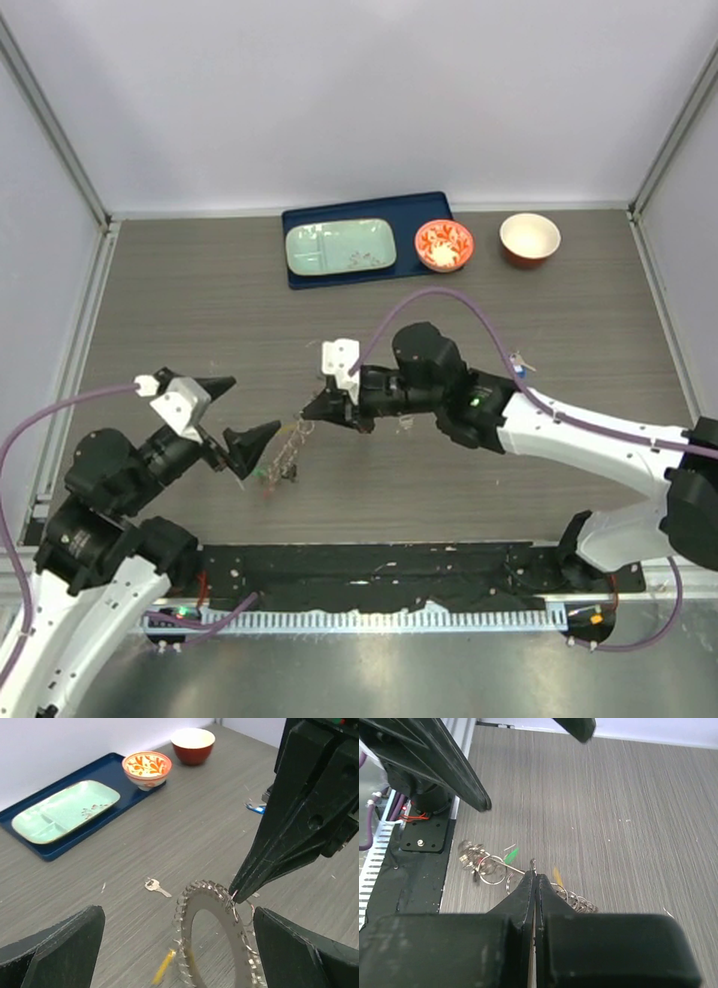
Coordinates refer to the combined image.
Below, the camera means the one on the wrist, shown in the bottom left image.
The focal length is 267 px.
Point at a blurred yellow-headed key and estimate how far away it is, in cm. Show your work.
Location: (164, 966)
Edges: (155, 984), (173, 949)
Size in the image = √((173 − 155)² + (984 − 949)²) = 39 px
True size ≈ 5.5 cm
Distance from the camera = focal length × true size / size in the image = 267 × 5.5 / 39 = 37.7 cm
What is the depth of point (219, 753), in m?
0.768
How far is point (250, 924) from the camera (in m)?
0.407
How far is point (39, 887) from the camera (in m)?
0.470
